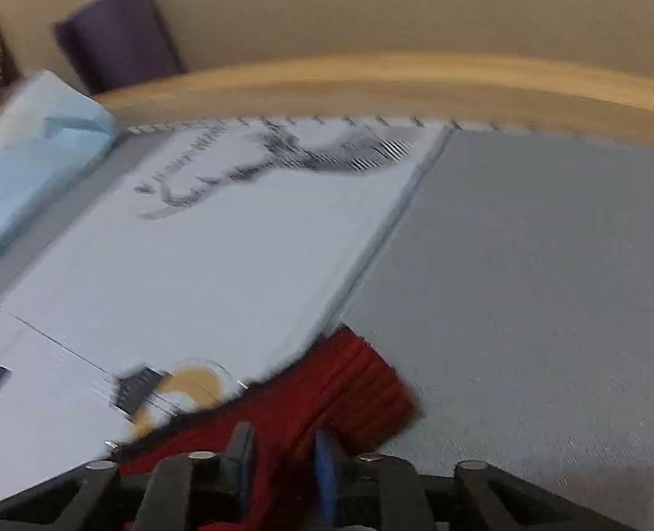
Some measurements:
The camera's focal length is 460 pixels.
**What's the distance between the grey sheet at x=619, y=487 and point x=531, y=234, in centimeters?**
around 14 centimeters

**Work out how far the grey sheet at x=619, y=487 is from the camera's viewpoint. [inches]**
around 5 inches

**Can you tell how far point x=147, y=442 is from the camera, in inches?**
around 7 inches

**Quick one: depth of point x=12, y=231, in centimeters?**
around 45 centimeters

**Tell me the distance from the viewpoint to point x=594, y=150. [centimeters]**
around 28 centimeters

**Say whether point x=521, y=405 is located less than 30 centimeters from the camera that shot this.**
yes

